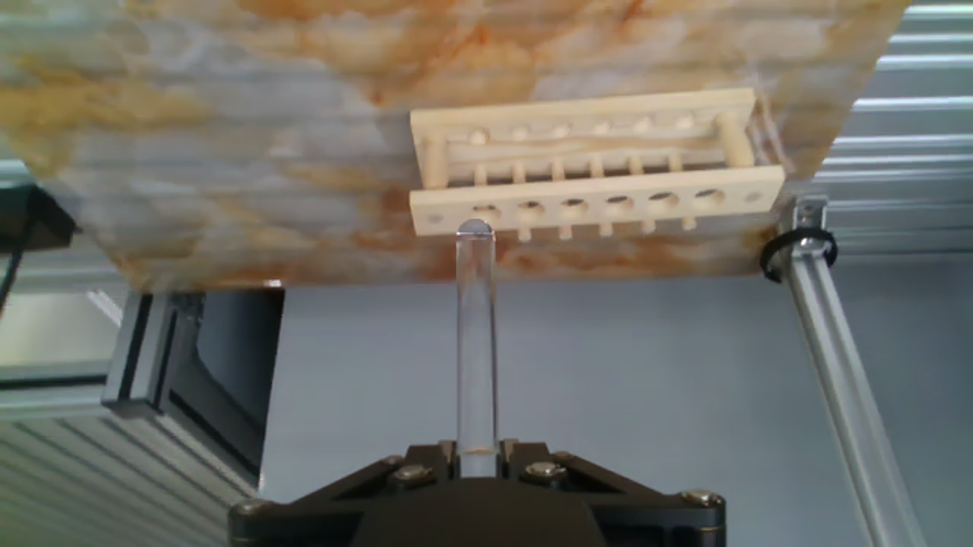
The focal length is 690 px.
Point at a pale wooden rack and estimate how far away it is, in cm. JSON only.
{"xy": [541, 164], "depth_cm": 51.0}
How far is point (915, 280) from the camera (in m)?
0.852
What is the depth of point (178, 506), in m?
0.979
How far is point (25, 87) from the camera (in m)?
0.442
